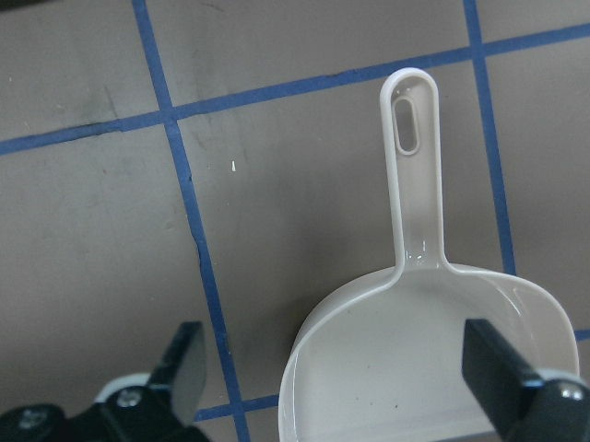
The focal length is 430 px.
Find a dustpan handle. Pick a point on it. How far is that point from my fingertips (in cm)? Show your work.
Where the fingertips would meet: pixel (333, 324), depth ≈ 15.9 cm
Dustpan handle: pixel (408, 92), depth ≈ 32.6 cm
Forward = object depth − fingertip depth = 32.6 − 15.9 = 16.7 cm
Right of the fingertips ≈ 6.9 cm
Down from the fingertips ≈ -13.5 cm
Straight-line distance = √(forward² + right² + down²) = √(16.7² + 6.9² + (-13.5)²) = 22.6 cm
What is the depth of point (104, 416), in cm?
9.0
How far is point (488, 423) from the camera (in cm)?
35.3
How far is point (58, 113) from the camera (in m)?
0.320
